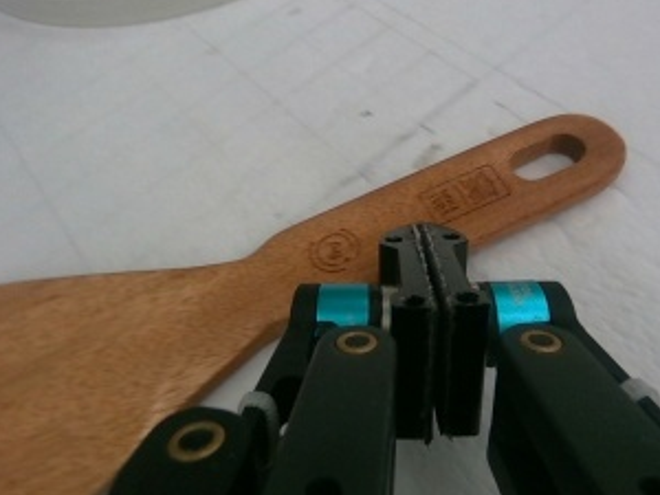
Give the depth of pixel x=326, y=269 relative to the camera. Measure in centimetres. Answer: 10.0 cm
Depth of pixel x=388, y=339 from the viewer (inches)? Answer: 2.7 in
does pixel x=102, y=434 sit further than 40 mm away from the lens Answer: yes
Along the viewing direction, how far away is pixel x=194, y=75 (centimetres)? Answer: 16.5 cm
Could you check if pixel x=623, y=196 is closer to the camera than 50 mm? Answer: no
